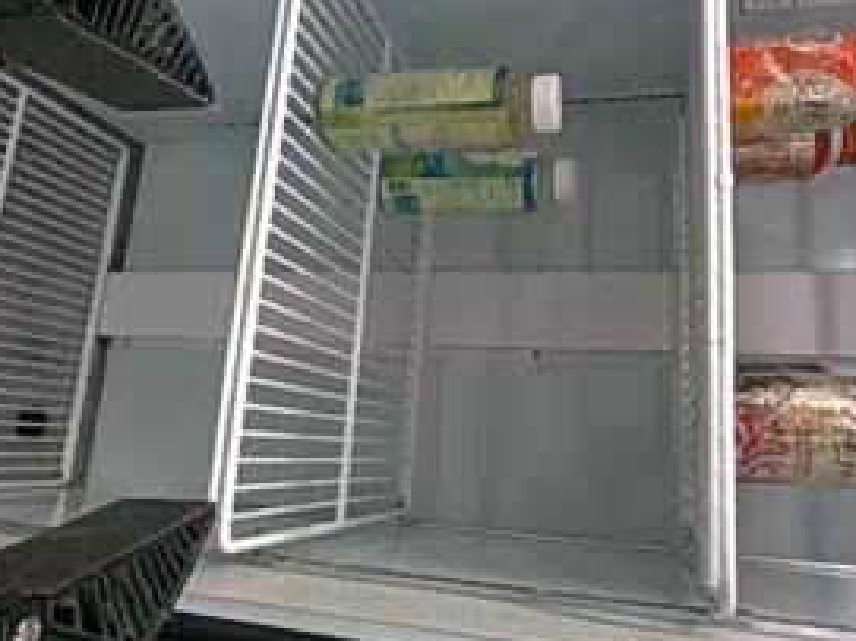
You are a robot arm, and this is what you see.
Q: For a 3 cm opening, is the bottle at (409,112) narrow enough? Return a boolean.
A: False
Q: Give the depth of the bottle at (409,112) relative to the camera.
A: Its depth is about 49.5 cm.
